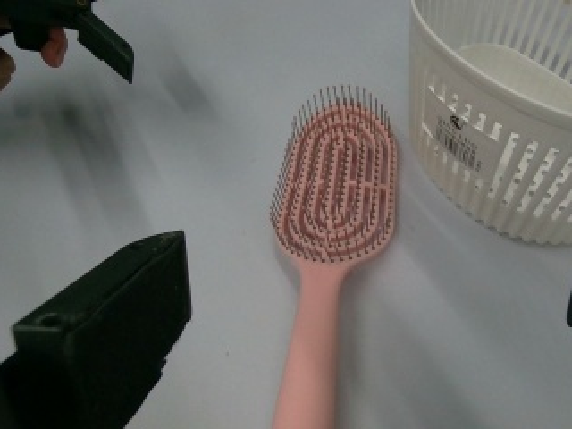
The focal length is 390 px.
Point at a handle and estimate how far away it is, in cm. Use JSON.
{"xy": [306, 399], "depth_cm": 16.7}
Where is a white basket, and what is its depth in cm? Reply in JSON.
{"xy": [512, 65], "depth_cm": 27.2}
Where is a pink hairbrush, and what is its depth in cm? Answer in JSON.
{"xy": [333, 210], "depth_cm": 23.2}
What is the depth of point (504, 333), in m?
0.198
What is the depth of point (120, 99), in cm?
32.7
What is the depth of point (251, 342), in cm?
20.9
